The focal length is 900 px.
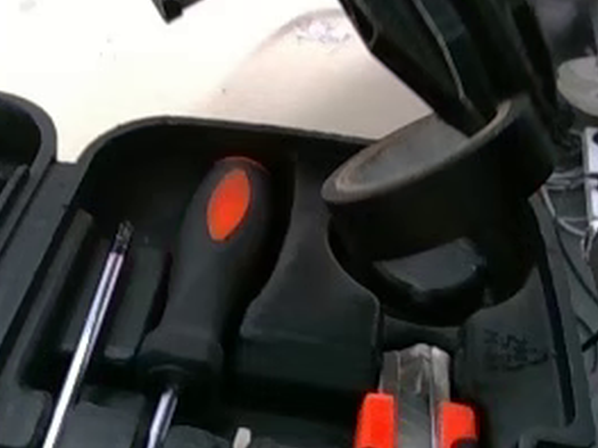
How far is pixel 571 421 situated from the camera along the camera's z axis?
0.672ft

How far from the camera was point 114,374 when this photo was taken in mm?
220

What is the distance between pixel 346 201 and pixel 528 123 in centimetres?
4.4

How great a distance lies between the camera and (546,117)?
7.95 inches

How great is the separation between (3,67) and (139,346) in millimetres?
219

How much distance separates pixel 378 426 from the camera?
8.08 inches

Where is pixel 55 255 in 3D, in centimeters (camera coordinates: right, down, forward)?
(-6.8, 0.9, 24.5)

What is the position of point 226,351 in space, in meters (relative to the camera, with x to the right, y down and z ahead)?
(-0.018, 0.032, 0.222)

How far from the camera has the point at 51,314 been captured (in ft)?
0.75

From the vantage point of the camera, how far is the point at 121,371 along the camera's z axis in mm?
219

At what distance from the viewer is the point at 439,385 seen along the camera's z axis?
21.8 centimetres

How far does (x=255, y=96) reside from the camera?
38.0 centimetres

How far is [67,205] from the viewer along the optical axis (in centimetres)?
25.3

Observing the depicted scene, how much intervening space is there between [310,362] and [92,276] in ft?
0.22

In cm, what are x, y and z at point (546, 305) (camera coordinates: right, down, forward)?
(6.4, 2.2, 23.8)
